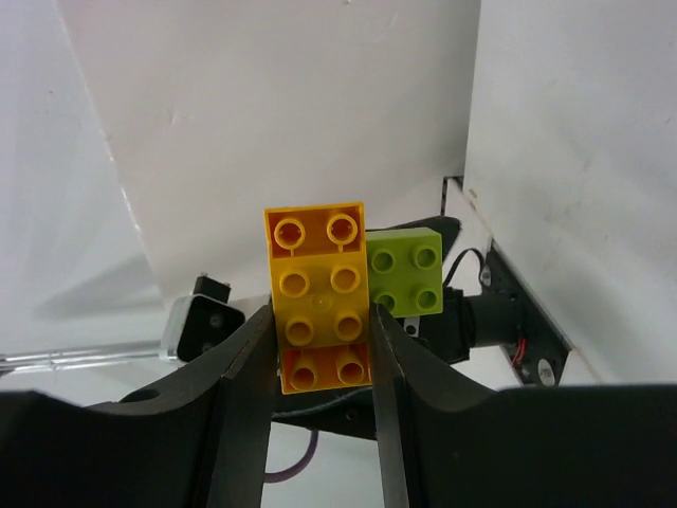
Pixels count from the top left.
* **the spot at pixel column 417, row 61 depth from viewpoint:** 62.6 centimeters
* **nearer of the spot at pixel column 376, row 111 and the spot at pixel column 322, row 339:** the spot at pixel column 322, row 339
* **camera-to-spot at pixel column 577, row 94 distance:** 34.7 centimeters
